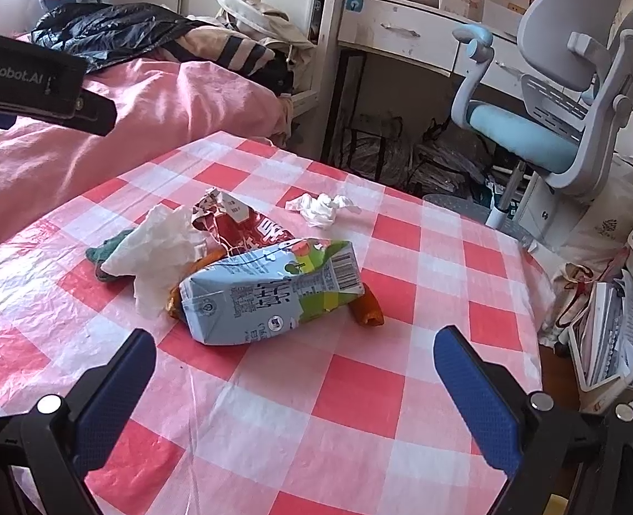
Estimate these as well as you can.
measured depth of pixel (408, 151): 142.0 cm
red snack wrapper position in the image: (249, 230)
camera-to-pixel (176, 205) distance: 34.7 cm
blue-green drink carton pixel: (271, 298)
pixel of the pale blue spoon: No pale blue spoon in this image
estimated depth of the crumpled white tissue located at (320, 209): 36.3 cm
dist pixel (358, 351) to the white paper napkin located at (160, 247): 17.7 cm
